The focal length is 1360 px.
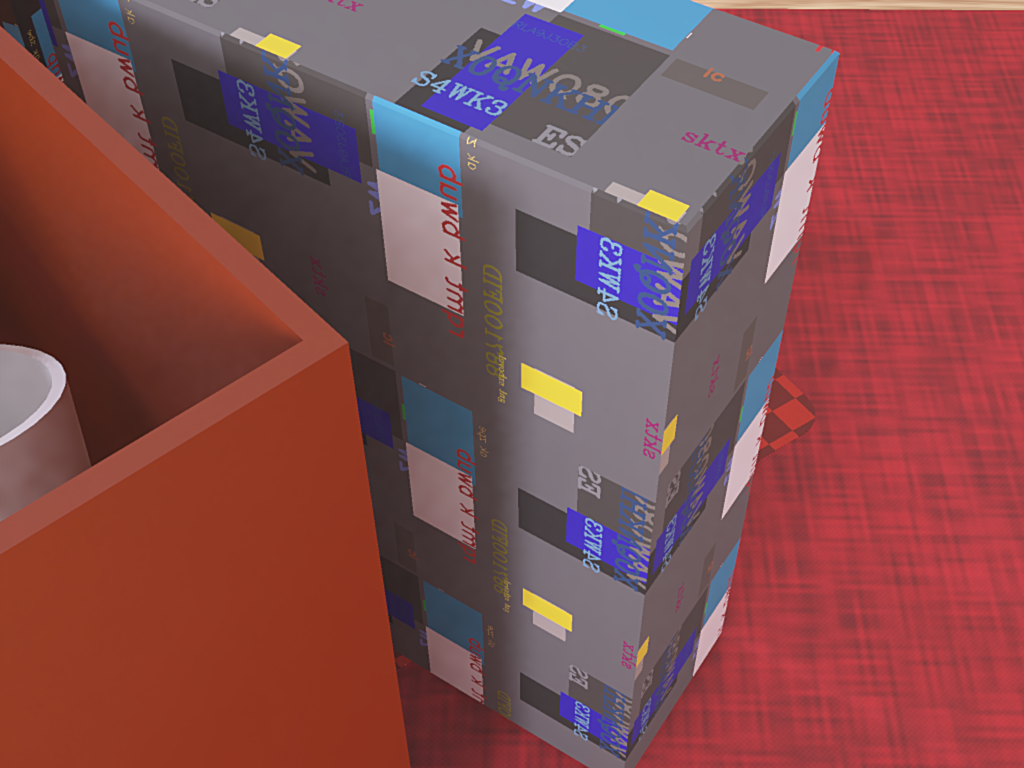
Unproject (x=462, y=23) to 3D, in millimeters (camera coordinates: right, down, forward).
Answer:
(-10, -72, 274)

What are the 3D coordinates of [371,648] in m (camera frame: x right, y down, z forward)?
(-0.029, 0.055, 0.282)

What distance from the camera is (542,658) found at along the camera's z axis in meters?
0.373

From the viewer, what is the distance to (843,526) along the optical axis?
460mm

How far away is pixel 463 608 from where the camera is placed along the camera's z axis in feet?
1.249

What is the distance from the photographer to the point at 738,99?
257 mm

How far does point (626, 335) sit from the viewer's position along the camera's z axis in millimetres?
261

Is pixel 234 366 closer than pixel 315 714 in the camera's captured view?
Yes

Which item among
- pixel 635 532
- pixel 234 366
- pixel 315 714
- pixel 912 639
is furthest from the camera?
pixel 912 639

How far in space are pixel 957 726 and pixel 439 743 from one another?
156 millimetres

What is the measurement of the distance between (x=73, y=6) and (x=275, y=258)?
0.069 m

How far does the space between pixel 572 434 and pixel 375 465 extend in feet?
0.259

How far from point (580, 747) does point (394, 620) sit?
0.067 meters

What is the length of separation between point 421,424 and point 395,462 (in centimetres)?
2.4

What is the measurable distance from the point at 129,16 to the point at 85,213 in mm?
43

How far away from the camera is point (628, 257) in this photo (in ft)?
0.809

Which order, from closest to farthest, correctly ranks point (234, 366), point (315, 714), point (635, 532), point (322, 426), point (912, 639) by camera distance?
point (322, 426) < point (234, 366) < point (315, 714) < point (635, 532) < point (912, 639)

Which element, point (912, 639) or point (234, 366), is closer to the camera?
point (234, 366)

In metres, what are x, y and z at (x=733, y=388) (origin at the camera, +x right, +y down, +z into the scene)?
(0.050, 0.001, 0.309)

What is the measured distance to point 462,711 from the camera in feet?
1.366

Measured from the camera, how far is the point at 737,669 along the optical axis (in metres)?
0.425

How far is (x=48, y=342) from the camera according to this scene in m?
0.379

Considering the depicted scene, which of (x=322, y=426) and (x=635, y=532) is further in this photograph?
(x=635, y=532)
